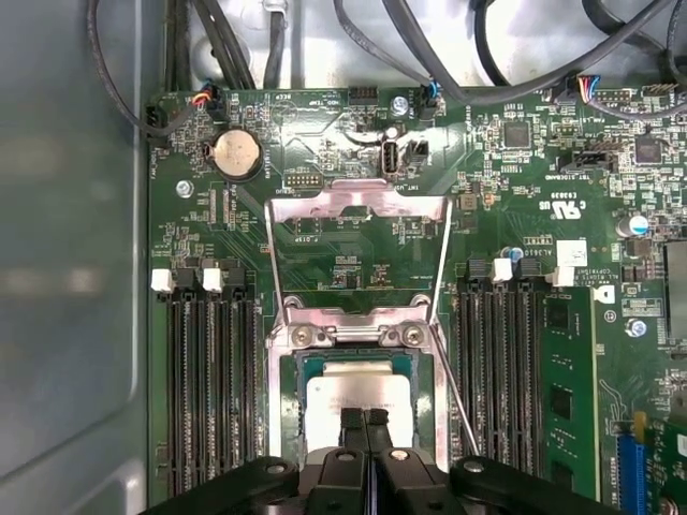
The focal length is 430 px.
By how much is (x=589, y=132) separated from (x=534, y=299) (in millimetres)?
79

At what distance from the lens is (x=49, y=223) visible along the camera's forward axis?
0.415ft

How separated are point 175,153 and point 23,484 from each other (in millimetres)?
131

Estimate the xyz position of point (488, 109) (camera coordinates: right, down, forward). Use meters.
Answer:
(0.065, -0.067, 0.187)

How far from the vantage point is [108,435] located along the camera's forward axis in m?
0.157

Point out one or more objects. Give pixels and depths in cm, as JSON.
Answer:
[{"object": "cpu cover", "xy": [356, 204], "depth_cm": 18.4}]

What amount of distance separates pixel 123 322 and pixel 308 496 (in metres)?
0.111

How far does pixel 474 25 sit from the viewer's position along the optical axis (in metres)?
0.195

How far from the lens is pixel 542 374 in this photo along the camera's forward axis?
176 mm

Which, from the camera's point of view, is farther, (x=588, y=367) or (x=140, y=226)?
(x=140, y=226)

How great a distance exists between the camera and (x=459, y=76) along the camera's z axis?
0.202 meters

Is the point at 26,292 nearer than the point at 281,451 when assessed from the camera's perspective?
Yes

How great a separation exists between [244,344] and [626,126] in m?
0.193

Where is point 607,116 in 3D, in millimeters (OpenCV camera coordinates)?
(118, -65, 187)

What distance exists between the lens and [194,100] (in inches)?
6.55

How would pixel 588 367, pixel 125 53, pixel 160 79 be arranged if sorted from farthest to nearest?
pixel 160 79 → pixel 125 53 → pixel 588 367

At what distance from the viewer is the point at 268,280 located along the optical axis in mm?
184

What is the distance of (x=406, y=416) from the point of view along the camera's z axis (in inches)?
6.82
